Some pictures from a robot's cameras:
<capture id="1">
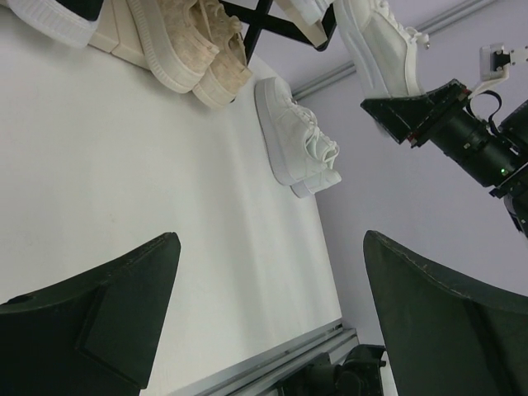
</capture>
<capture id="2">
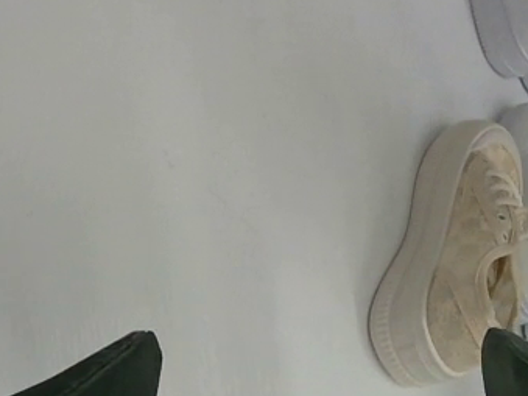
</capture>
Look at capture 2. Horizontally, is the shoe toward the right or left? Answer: right
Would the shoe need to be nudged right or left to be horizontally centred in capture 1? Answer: right
